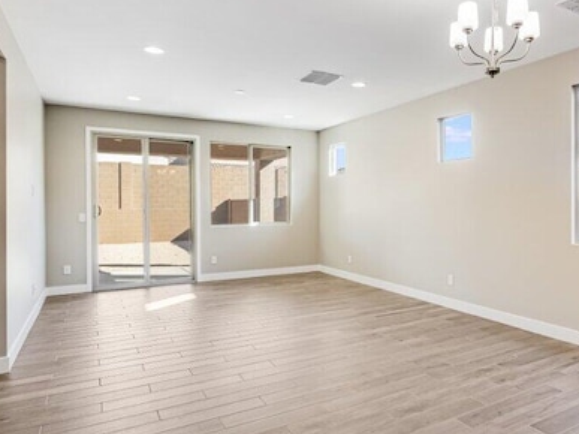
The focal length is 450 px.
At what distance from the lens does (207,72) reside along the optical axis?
488 centimetres

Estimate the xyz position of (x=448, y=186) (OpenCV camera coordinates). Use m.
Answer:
(1.93, -0.37, 5.16)

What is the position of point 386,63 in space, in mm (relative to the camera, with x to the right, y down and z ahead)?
(984, -1541, 4324)

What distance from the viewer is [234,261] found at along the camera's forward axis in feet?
25.7

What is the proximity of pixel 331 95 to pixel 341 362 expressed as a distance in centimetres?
341

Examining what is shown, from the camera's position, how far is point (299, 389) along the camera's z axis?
3135mm

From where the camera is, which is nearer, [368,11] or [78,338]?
[368,11]

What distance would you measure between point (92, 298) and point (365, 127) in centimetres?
455

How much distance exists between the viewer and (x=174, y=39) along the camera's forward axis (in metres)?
3.96

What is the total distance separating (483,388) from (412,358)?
0.74 metres

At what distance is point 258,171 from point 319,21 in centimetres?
482

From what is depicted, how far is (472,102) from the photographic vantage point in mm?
4795

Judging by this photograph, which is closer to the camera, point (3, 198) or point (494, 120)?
point (3, 198)

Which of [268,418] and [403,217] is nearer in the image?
[268,418]

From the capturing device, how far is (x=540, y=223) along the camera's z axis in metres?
3.98

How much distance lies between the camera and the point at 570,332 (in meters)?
3.73

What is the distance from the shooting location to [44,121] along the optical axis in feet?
21.9

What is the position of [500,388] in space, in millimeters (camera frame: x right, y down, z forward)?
(1453, 1181, 2905)

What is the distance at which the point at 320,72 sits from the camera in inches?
186

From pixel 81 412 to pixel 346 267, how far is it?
16.6ft

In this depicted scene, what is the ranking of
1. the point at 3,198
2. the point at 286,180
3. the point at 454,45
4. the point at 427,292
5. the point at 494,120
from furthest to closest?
the point at 286,180 > the point at 427,292 > the point at 494,120 > the point at 3,198 > the point at 454,45

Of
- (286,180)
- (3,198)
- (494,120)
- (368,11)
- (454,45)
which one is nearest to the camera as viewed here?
(454,45)

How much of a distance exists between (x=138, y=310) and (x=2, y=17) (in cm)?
336
